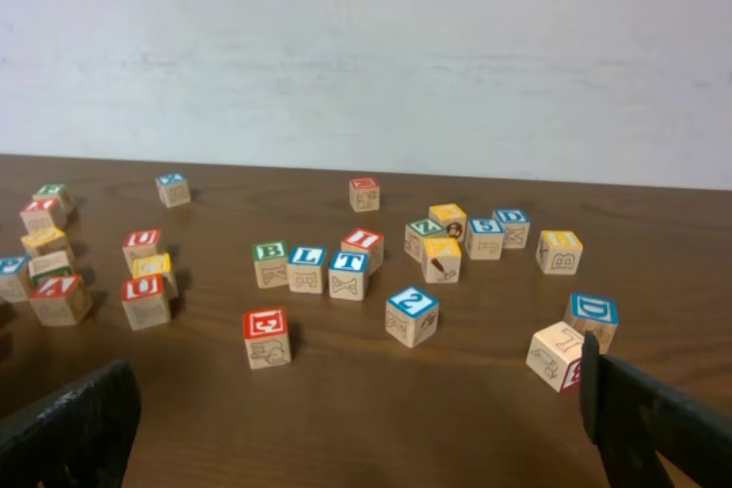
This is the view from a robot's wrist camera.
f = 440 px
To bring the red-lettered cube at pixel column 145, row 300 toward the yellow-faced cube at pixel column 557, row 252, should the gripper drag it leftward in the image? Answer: no
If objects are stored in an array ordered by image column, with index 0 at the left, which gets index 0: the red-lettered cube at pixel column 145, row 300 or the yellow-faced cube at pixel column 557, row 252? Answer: the red-lettered cube
